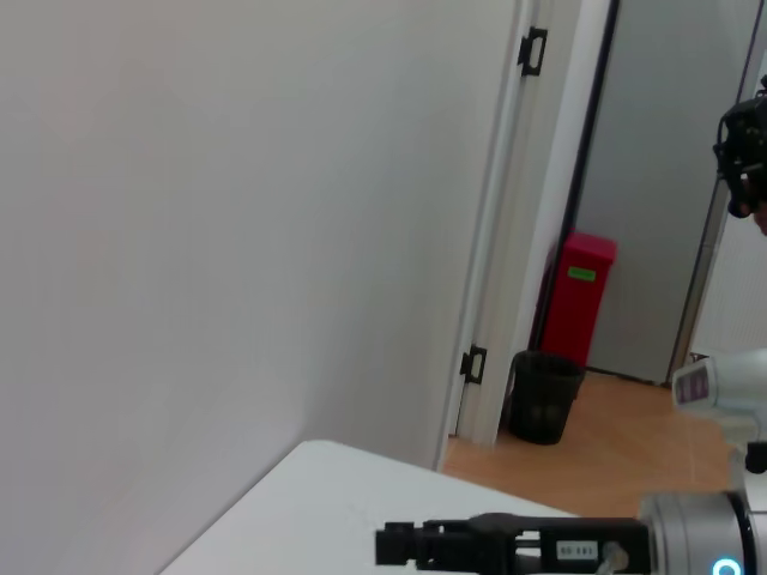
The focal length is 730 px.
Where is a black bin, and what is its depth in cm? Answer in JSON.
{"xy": [547, 395], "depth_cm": 228.7}
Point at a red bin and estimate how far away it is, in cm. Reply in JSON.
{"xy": [578, 300], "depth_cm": 269.5}
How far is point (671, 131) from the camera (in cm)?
264.3
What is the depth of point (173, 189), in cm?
45.6
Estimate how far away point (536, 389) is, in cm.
229.1
